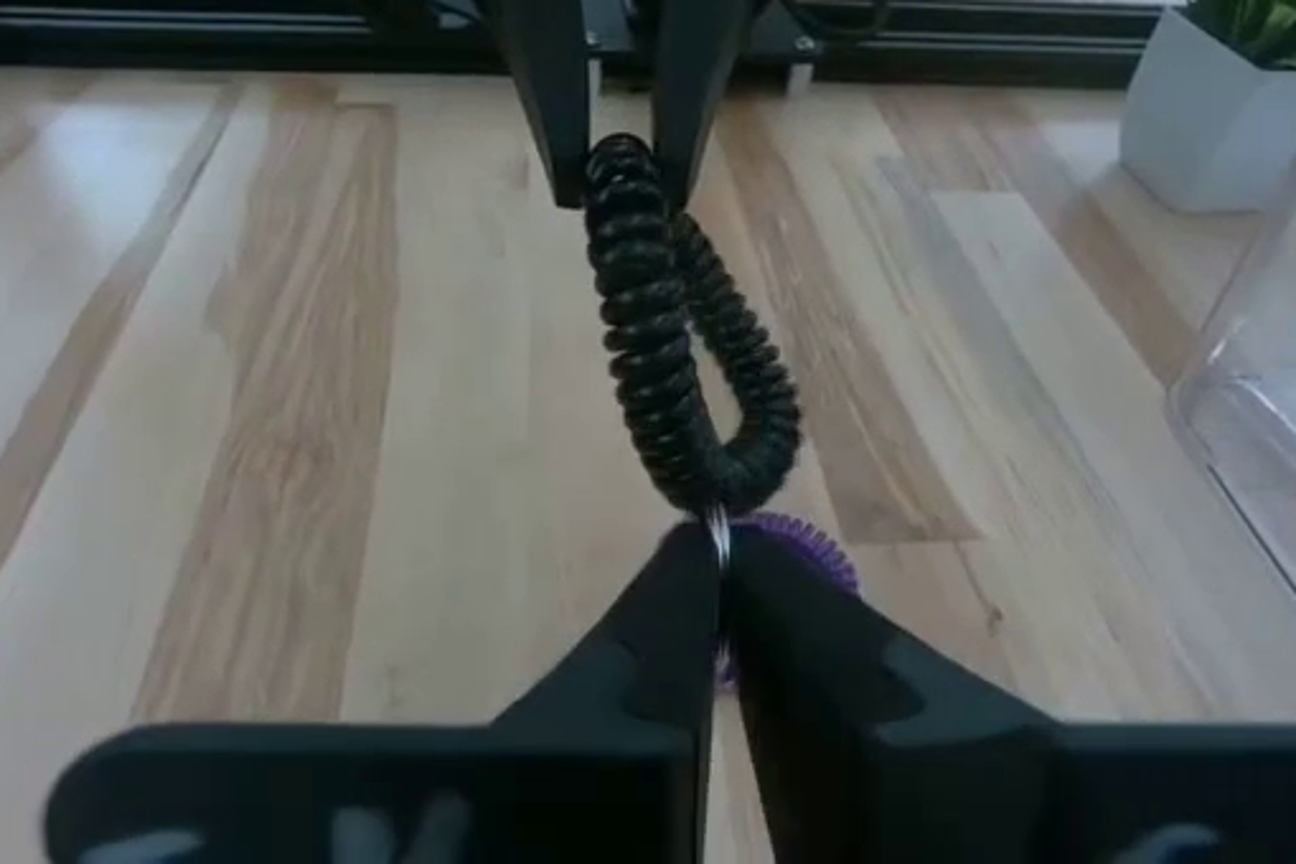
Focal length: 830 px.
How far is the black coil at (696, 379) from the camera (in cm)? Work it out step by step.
Actual size: about 5.4 cm
Endpoints: (589, 164), (759, 505)
Apparent size = sqrt((759 - 589)^2 + (505 - 164)^2) = 381 px
Distance = focal length * actual size / apparent size = 830 * 5.4 / 381 = 11.8 cm
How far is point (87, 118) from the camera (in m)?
0.357
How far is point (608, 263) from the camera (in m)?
0.110
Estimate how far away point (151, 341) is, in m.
0.265
